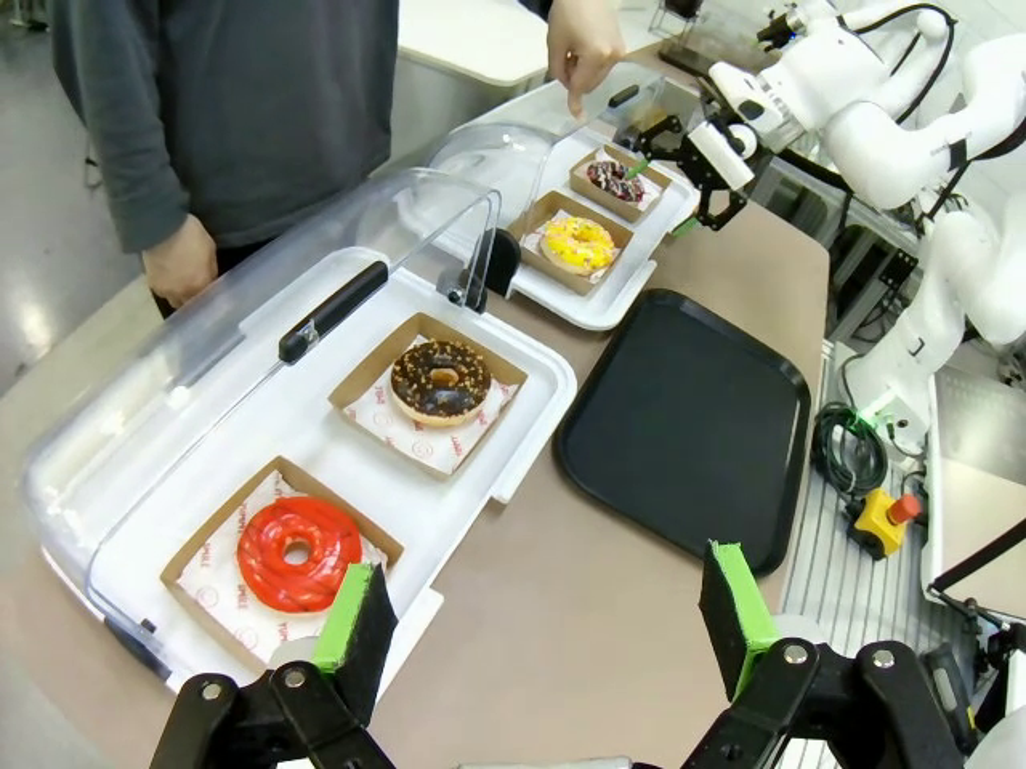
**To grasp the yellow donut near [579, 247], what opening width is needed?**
~9.2cm

